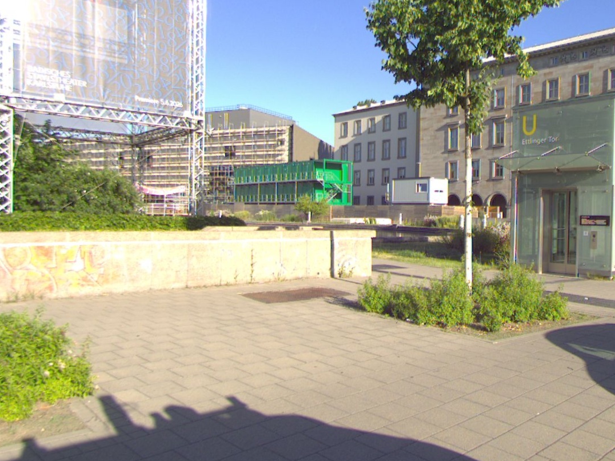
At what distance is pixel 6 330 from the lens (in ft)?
20.7

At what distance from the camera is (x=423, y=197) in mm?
62292

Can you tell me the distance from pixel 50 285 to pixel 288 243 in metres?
4.08

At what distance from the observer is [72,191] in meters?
15.1

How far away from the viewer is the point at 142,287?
9.29m

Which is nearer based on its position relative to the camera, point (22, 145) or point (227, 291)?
point (227, 291)

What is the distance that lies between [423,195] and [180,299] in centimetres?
5606

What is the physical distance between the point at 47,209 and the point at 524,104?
42.3 ft

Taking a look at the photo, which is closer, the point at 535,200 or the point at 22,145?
the point at 535,200

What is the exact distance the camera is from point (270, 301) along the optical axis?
8.29m

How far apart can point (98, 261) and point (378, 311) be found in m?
4.29

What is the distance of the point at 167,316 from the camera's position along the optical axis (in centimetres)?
720

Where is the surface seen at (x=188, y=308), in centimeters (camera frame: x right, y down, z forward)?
(-156, 100, 783)

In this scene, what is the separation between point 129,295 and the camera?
878 cm

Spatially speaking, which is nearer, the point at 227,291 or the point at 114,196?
the point at 227,291

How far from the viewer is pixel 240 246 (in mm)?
10302

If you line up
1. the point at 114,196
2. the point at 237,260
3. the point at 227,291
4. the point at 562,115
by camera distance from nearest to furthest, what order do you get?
the point at 227,291
the point at 237,260
the point at 562,115
the point at 114,196

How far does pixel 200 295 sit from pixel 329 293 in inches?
79.5

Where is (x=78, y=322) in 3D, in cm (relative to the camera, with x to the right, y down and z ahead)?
(-259, 101, 680)

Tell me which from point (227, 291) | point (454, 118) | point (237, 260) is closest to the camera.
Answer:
point (227, 291)

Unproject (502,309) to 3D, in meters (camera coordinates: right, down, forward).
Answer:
(2.49, 0.97, 7.04)

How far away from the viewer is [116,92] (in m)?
15.5

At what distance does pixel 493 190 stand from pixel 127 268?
64.0m
